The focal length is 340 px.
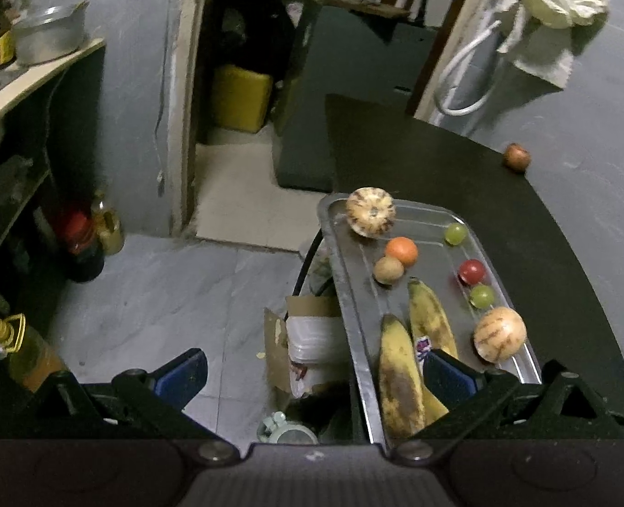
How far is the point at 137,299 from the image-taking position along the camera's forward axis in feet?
3.411

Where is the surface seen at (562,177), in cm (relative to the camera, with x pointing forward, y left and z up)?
(55.3, -51.9, 16.6)

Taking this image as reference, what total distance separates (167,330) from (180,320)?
5.5cm

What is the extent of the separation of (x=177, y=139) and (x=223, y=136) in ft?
2.890

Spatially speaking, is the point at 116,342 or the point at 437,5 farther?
the point at 437,5

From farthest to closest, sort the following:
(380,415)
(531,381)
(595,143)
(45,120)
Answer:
(45,120) > (595,143) > (531,381) > (380,415)

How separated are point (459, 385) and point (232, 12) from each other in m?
1.817

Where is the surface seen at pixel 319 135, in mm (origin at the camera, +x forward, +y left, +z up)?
(1381, -29, 501)

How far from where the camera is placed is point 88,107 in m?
0.797

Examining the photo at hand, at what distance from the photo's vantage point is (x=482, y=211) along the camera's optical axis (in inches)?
18.93

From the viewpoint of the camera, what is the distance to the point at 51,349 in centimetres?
69.9

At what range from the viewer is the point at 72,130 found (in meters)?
0.834

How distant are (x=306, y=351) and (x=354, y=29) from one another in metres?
1.084

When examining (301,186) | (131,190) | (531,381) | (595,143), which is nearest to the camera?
(531,381)

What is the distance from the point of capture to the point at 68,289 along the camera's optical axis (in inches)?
38.52

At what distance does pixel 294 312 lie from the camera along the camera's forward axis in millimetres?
868

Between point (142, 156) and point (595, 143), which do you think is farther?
point (142, 156)

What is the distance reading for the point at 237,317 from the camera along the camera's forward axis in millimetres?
1099

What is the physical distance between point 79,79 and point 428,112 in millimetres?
1051

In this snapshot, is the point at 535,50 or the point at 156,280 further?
the point at 156,280

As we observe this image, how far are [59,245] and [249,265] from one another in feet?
2.316

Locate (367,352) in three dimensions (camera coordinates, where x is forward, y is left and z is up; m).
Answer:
(0.258, -0.043, -0.077)

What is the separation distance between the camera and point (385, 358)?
0.237 meters
